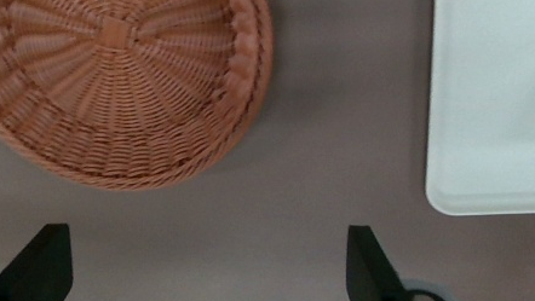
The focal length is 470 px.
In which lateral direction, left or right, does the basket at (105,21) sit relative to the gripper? left
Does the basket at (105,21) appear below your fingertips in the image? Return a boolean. false
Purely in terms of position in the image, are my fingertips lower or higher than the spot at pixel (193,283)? higher
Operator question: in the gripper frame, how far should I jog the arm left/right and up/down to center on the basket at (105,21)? 4.7 in left / 2.4 in up
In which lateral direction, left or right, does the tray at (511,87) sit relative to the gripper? right
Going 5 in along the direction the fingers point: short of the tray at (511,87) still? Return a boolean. true
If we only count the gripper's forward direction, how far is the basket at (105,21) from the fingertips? approx. 11.6 in
